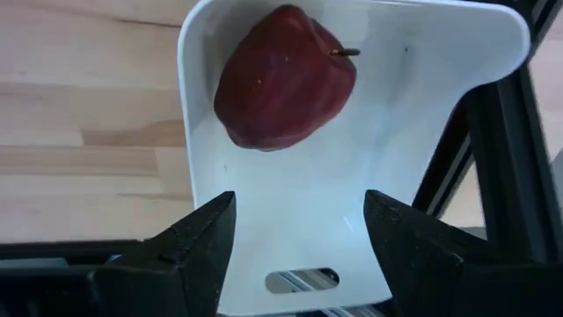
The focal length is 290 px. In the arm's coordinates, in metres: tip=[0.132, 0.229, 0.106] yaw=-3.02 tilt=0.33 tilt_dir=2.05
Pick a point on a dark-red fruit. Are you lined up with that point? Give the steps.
Dark-red fruit: at (283, 78)
Going straight down, the gripper lands at: (277, 86)
Error right in the image ≈ -0.003 m
Error up in the image ≈ 0.029 m
Image right, in the arm's axes = (cos(yaw), sin(yaw)) = (cos(-3.02), sin(-3.02)) = (-0.993, -0.121)
Image up, in the arm's axes = (-sin(yaw), cos(yaw)) = (0.121, -0.993)
Move = error right × image right + error up × image up = -0.003 × (-0.993, -0.121) + 0.029 × (0.121, -0.993) = (0.006, -0.028) m
New position = tip + move = (0.132, 0.229) + (0.006, -0.028) = (0.138, 0.201) m
Length of the move = √(0.006² + (-0.028)²) = 0.029 m
Lined up (within 0.02 m)? 0.029 ≥ 0.02, so no
